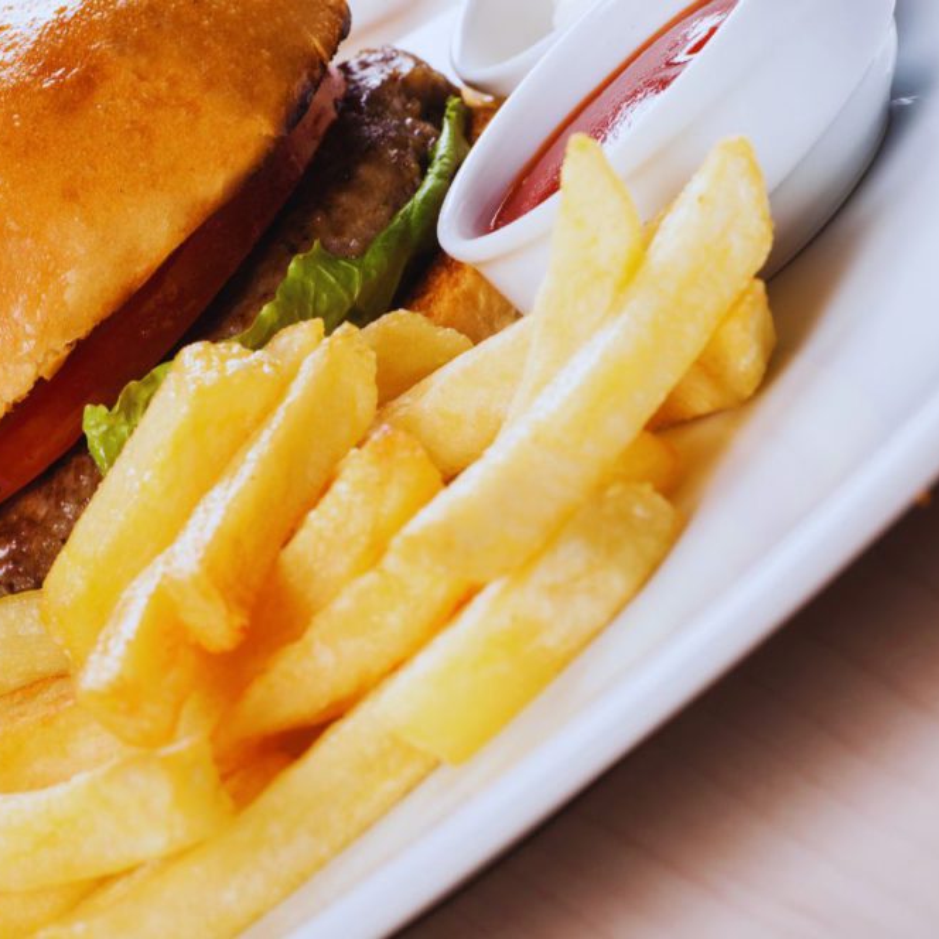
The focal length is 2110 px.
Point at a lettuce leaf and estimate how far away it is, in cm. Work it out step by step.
Pixel: (316, 286)
Edge pixels: (92, 454), (470, 147)
Apparent span = √((470 - 92)² + (454 - 147)²) = 487 px
Physical span ≈ 6.3 cm
Distance from the camera = focal length · physical span / apparent span = 2110 · 6.3 / 487 = 27.3 cm
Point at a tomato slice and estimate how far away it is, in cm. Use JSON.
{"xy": [116, 347], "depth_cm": 27.3}
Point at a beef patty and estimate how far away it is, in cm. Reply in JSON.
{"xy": [61, 497], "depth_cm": 28.0}
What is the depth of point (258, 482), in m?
0.218
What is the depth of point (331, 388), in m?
0.226
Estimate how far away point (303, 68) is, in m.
0.278
